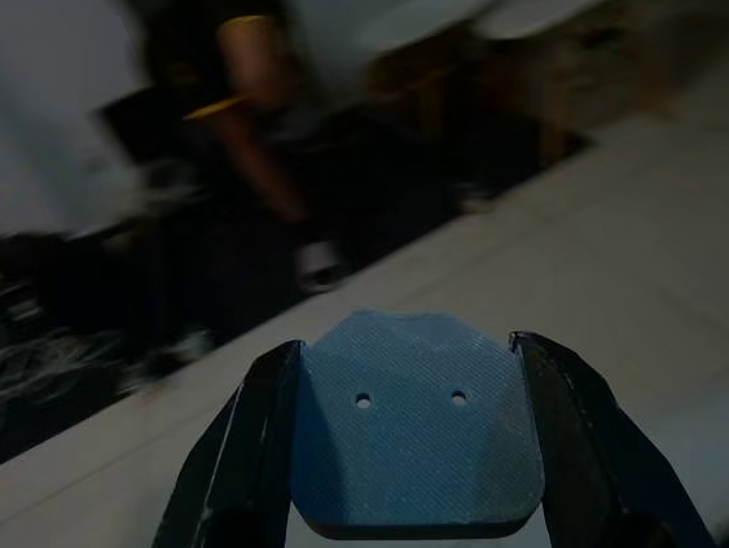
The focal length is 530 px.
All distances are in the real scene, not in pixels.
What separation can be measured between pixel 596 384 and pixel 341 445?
0.149ft

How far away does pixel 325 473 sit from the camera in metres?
0.09

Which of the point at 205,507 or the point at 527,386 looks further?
the point at 527,386

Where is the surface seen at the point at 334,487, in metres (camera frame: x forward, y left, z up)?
(0.090, 0.005, -0.037)

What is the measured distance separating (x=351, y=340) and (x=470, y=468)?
3.6cm

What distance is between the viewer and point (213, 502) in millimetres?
69

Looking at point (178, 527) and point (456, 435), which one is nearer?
point (178, 527)

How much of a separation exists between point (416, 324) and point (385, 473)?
36 millimetres

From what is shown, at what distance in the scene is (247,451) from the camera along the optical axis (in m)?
0.08

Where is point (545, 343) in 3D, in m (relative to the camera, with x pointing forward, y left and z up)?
(0.104, -0.036, -0.014)

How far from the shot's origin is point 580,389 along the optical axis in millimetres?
85

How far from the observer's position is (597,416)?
0.254 ft

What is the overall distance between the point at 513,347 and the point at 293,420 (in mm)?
47

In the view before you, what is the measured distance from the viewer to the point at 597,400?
0.275 feet

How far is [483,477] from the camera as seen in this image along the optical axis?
9.0 cm

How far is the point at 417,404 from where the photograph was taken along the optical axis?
97 mm

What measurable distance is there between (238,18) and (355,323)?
99.0 centimetres

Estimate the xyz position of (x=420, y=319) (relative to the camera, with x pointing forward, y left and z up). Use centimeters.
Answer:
(11.8, -1.2, -1.0)

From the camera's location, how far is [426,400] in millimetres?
97

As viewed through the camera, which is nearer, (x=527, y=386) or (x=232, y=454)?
(x=232, y=454)

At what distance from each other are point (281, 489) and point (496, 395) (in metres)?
0.04
